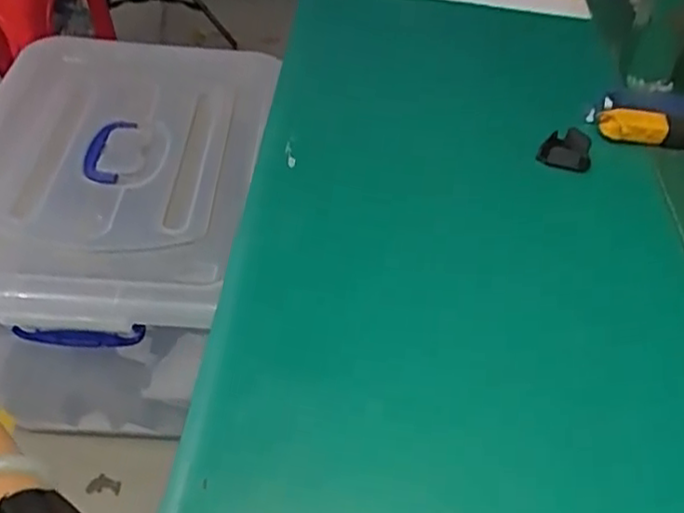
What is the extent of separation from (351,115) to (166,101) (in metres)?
0.43

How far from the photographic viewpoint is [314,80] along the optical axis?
0.91 metres

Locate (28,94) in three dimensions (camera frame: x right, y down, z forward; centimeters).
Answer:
(-48.9, -25.2, 105.3)

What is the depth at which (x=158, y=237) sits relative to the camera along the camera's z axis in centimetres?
91.4

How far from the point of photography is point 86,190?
3.251 ft

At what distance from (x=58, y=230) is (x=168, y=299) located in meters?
0.23

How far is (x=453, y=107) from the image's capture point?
90.0cm

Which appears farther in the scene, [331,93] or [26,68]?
[26,68]

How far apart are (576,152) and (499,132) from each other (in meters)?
0.45

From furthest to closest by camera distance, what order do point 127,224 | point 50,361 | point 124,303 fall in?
point 50,361 > point 127,224 > point 124,303

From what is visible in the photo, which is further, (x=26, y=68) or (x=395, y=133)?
(x=26, y=68)

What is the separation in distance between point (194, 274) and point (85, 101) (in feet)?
1.32

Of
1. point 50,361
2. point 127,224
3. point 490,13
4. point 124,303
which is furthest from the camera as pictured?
point 50,361

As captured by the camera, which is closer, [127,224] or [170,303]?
[170,303]

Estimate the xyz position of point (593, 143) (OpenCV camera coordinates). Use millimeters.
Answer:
(197, -88, 528)

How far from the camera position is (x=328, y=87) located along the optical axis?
35.36 inches

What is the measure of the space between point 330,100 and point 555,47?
0.30 meters

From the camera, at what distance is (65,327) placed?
85.4cm

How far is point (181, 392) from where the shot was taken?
41.09 inches

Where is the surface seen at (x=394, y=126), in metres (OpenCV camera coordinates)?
(0.072, -0.179, 0.928)

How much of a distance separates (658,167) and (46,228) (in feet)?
2.57

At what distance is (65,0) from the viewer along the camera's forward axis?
1.67 m

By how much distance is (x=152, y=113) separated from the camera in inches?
45.31
